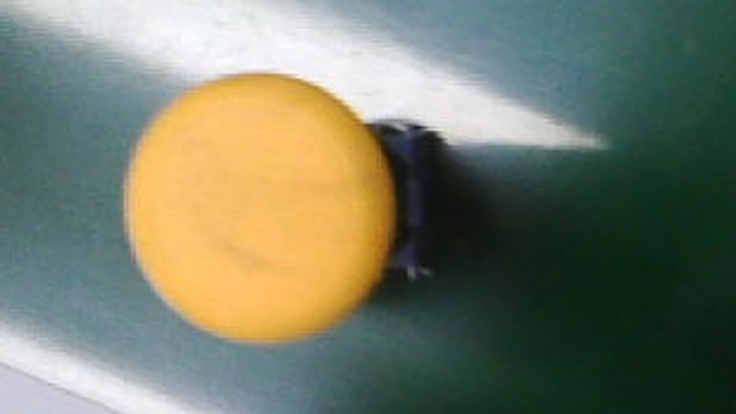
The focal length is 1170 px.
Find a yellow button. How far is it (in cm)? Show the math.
Position in the image: (260, 191)
Endpoints: (127, 208), (394, 208)
Span in the image = 394 − 127 = 267 px
Actual span ≈ 3.5 cm
Distance = focal length × actual span ÷ span in the image = 1170 × 3.5 ÷ 267 = 15.3 cm
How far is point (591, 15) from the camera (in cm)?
23.4
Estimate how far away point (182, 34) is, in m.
0.239
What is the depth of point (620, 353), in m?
0.236
